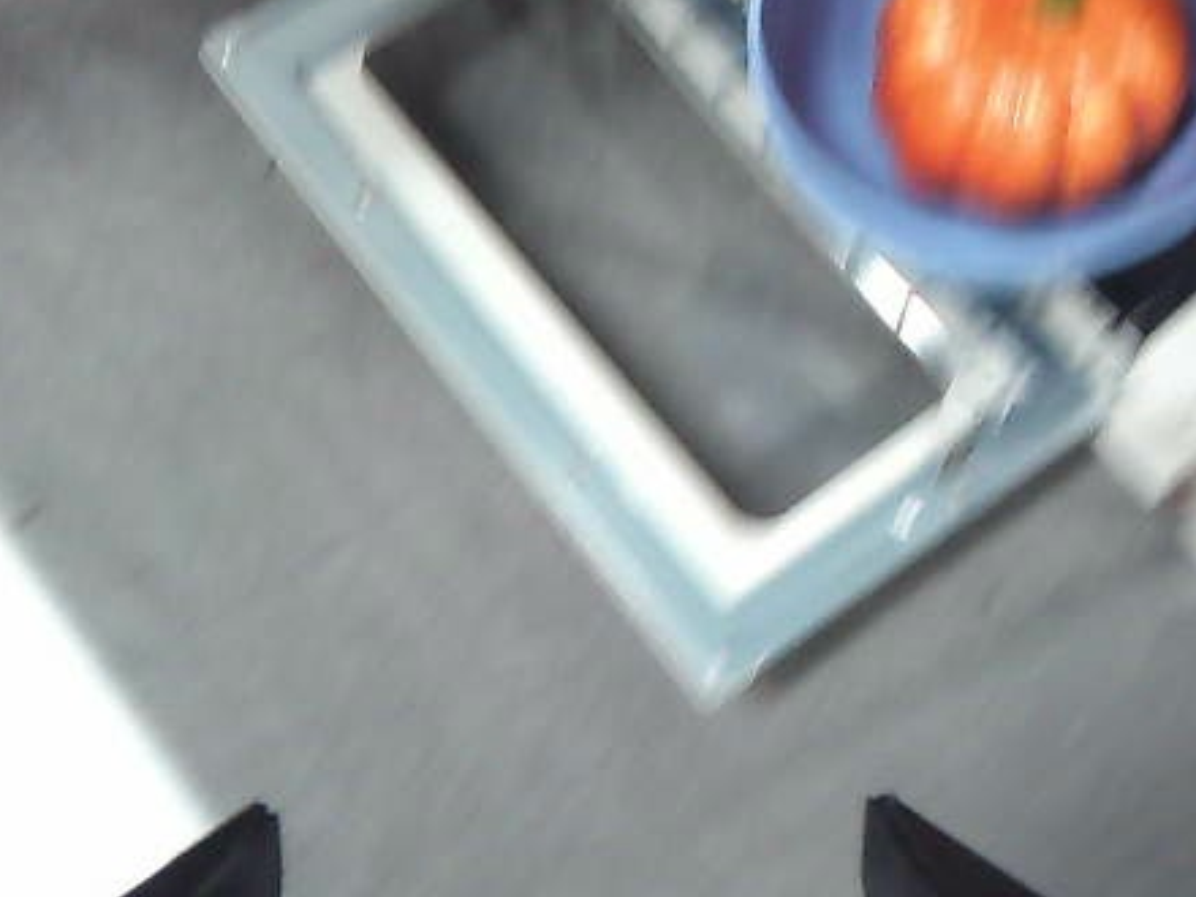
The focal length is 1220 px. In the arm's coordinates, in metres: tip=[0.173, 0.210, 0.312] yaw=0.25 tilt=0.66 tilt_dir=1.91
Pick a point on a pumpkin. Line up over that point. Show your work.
Pumpkin: pixel (1031, 82)
Where the gripper would land: (616, 890)
Error right in the picture: about 0.108 m
Error up in the picture: about 0.201 m
Picture right, in the arm's axes = (cos(yaw), sin(yaw)) = (cos(0.25), sin(0.25)) = (0.969, 0.247)
Picture up, in the arm's axes = (-sin(yaw), cos(yaw)) = (-0.247, 0.969)
Move = error right * picture right + error up * picture up = 0.108 * (0.969, 0.247) + 0.201 * (-0.247, 0.969) = (0.055, 0.221) m
Goal = tip + move = (0.173, 0.210) + (0.055, 0.221) = (0.228, 0.431) m
Length of the move = sqrt(0.055^2 + 0.221^2) = 0.228 m
Lined up already (within 0.02 m)? 0.228 >= 0.02, so no
